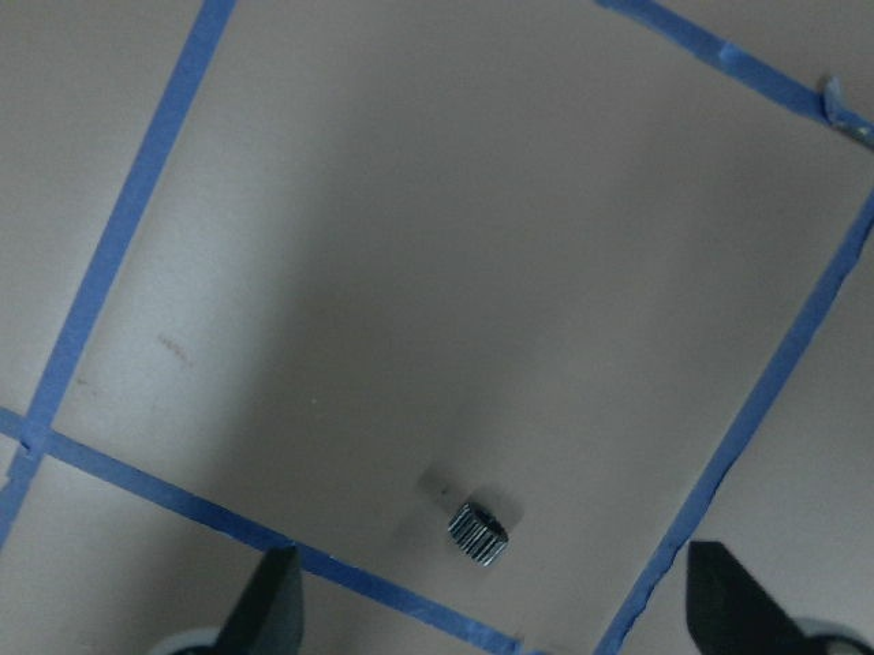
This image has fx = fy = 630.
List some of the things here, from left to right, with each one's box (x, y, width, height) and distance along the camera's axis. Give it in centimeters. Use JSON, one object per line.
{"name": "blue tape", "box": [0, 0, 235, 547], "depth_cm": 22.6}
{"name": "blue tape", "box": [0, 408, 23, 33], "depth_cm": 24.2}
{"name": "blue tape", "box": [46, 433, 474, 222], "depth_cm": 24.5}
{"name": "small metal gear", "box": [448, 501, 60, 65], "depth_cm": 25.1}
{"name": "blue tape", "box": [594, 192, 280, 463], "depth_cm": 24.1}
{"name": "blue tape", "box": [595, 0, 279, 131], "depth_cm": 22.6}

